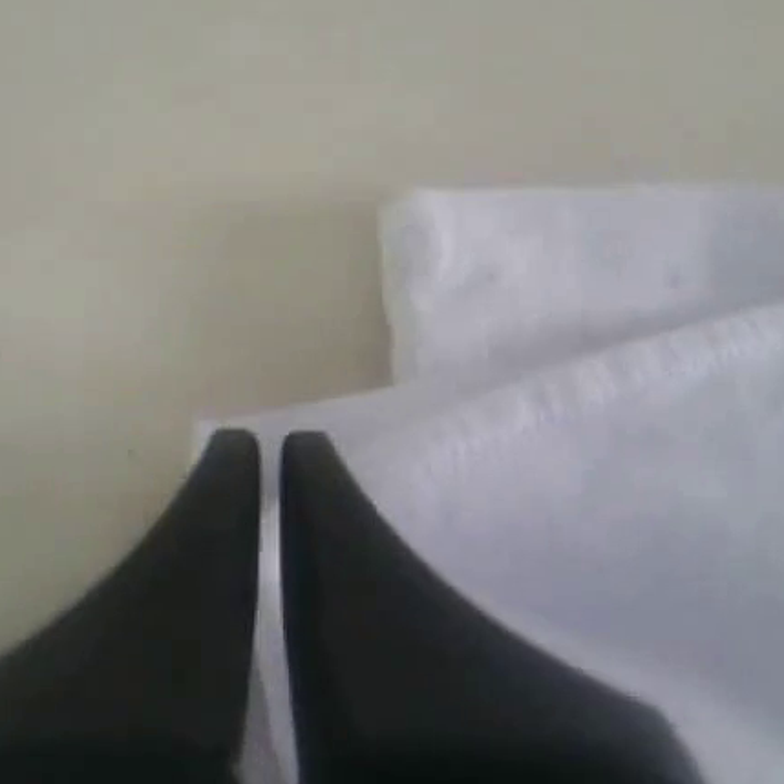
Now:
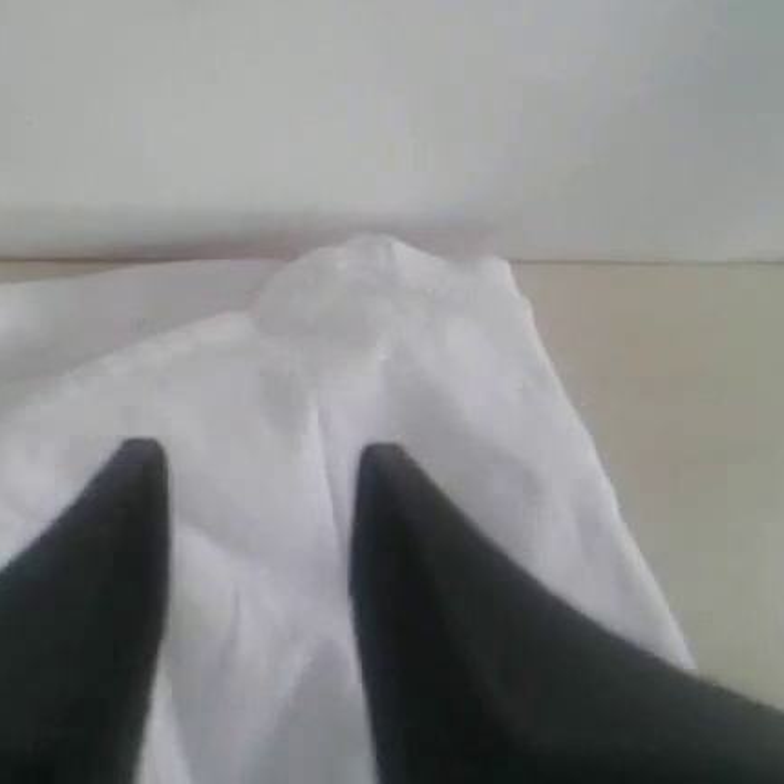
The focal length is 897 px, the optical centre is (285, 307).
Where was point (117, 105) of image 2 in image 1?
out of view
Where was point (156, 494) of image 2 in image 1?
on the gripper
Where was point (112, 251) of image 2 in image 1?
out of view
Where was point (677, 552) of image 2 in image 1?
out of view
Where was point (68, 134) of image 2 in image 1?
out of view
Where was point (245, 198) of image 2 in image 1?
out of view
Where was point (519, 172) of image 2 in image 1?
out of view
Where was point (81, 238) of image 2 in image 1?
out of view
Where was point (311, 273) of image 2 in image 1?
out of view
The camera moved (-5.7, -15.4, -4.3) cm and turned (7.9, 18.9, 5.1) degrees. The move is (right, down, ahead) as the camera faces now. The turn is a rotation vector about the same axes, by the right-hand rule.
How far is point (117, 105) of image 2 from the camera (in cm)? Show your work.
Match in image 1: out of view, so can't triangulate
Depth by eye ≈ 21.8 cm
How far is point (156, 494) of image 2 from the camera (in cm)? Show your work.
Match in image 1: it moves with the camera, so can't triangulate
Depth by eye ≈ 9.7 cm
